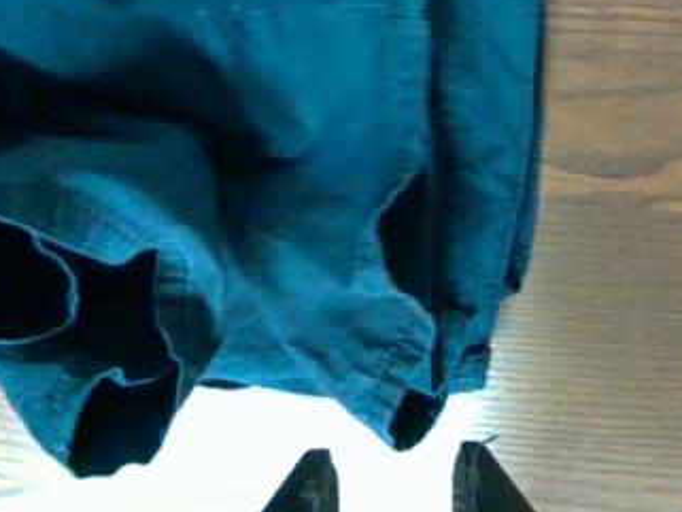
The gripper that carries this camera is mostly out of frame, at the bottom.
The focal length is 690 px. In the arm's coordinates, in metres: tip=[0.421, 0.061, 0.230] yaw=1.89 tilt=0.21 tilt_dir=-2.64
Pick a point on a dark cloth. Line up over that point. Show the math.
Dark cloth: at (258, 230)
Going straight down, the gripper lands at: (414, 220)
Gap right in the picture ≈ -0.066 m
Gap up in the picture ≈ -0.002 m
Picture right, in the arm's axes = (cos(yaw), sin(yaw)) = (cos(1.89), sin(1.89)) = (-0.314, 0.949)
Picture up, in the arm's axes = (-sin(yaw), cos(yaw)) = (-0.949, -0.314)
Move = gap right · picture right + gap up · picture up = -0.066 · (-0.314, 0.949) + (-0.002) · (-0.949, -0.314) = (0.023, -0.062) m
New position = tip + move = (0.421, 0.061) + (0.023, -0.062) = (0.444, -0.001) m
Distance to move = √(0.023² + (-0.062)²) = 0.066 m
Lined up before the move (within 0.02 m)? 0.066 ≥ 0.02, so no
